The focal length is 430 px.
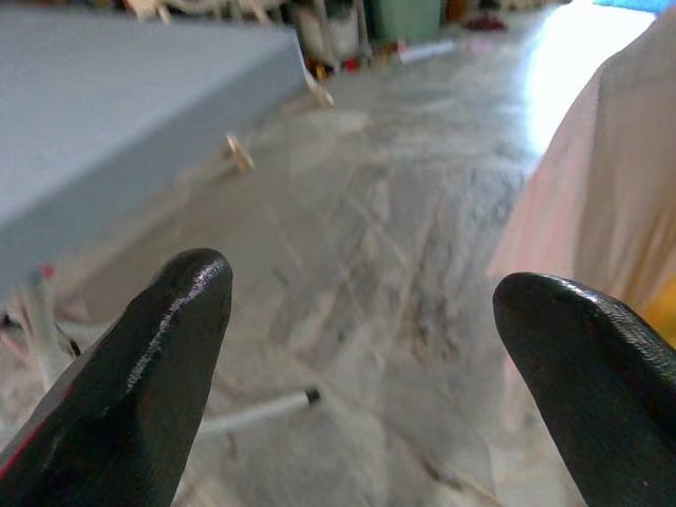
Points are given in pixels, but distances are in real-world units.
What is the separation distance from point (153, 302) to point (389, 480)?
2.766 feet

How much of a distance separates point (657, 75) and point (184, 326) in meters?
0.393

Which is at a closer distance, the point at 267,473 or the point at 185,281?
the point at 185,281

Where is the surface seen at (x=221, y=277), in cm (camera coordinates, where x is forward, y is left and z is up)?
(9.5, 2.6, -0.5)

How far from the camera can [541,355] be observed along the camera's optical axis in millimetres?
85

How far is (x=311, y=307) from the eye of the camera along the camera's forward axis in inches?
42.71

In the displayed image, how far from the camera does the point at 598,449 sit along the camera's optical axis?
0.069m

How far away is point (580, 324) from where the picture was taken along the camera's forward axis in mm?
73

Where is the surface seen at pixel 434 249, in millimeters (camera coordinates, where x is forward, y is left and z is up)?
(1163, -254, 7)

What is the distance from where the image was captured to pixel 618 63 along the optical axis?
324mm

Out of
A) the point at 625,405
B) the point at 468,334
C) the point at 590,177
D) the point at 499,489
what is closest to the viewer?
the point at 625,405

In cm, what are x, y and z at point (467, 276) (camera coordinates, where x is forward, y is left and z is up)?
(108.5, -32.0, -6.0)

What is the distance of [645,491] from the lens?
6.5 centimetres

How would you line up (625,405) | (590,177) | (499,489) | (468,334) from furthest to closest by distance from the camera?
(468,334), (499,489), (590,177), (625,405)

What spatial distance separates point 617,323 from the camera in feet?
0.224

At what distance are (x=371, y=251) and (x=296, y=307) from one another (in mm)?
262

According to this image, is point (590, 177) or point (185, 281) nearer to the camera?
point (185, 281)

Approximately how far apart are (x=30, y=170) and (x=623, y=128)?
0.452 meters

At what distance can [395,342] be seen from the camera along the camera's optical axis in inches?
38.73

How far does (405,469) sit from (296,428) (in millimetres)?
230

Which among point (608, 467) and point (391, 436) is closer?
point (608, 467)

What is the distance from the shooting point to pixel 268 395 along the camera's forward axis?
938mm

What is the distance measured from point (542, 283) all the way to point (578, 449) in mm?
30
